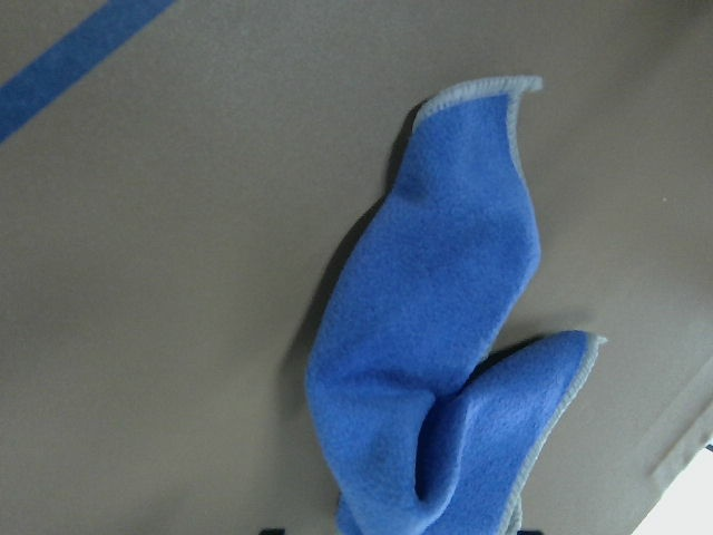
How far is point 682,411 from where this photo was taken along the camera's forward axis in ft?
1.026

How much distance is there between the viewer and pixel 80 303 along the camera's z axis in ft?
0.503

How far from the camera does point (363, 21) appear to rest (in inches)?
6.61

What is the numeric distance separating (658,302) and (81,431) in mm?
274

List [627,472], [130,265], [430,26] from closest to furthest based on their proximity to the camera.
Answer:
[130,265] → [430,26] → [627,472]

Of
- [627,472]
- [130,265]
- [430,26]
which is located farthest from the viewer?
[627,472]

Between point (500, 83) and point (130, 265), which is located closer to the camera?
point (130, 265)

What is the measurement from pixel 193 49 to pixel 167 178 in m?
0.038

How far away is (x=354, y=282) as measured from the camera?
0.180 meters

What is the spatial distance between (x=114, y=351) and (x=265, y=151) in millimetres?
79

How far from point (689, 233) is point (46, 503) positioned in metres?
0.308

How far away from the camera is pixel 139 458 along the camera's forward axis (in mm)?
173

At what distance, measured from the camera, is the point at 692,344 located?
0.978 feet

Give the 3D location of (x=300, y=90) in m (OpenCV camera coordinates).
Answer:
(-0.018, -0.056, 0.165)

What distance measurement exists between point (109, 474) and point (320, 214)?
0.365 ft

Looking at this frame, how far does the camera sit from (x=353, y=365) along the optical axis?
18.5 centimetres

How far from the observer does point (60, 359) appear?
0.155 meters

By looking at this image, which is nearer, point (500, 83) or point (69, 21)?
point (69, 21)

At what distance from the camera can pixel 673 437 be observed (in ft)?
1.038

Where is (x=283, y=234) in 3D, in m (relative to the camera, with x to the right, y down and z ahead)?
(-0.025, -0.011, 0.175)

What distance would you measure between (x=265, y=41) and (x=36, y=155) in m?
0.072

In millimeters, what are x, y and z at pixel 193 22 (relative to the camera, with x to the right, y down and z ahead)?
(-47, -69, 147)

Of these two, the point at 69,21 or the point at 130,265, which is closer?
the point at 69,21
